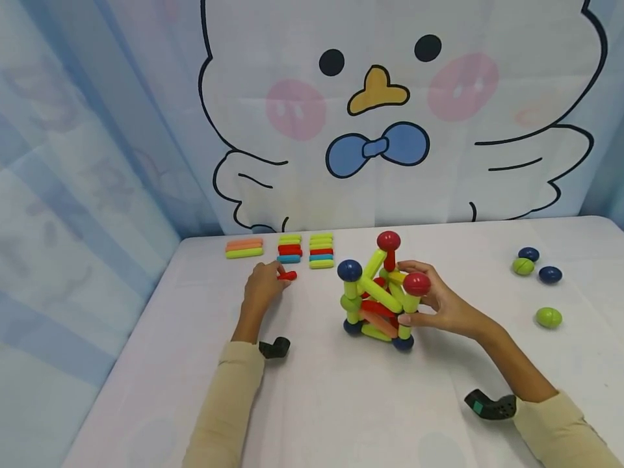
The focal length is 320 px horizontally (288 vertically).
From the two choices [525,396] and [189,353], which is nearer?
[525,396]

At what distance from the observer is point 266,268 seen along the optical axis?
606 mm

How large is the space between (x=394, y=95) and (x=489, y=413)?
0.57m

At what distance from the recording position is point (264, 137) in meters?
0.63

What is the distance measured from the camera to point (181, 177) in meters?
0.72

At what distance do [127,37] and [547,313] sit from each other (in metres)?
0.82

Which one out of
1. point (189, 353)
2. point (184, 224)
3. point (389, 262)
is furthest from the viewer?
point (184, 224)

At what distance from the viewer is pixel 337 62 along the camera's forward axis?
0.51 meters

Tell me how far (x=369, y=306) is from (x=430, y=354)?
0.14 metres

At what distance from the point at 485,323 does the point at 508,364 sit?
0.192ft

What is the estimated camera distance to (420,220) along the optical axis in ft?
2.48

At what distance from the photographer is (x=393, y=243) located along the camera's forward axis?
469mm

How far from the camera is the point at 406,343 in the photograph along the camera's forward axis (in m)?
0.51

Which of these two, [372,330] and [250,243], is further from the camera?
[250,243]

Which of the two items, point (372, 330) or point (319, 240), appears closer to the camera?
point (372, 330)

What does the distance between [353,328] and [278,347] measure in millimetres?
133

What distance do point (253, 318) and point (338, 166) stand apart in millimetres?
362

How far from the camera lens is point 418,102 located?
0.58m

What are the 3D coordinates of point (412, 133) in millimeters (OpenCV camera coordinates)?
(198, -218, 625)

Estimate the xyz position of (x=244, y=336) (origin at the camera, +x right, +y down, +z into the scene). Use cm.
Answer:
(-10.5, 17.6, 48.7)

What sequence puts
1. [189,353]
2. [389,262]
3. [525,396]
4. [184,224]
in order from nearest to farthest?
[525,396] < [389,262] < [189,353] < [184,224]

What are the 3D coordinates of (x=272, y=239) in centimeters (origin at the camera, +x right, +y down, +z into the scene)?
(-9.6, 1.4, 75.6)

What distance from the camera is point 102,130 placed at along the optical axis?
1.853ft
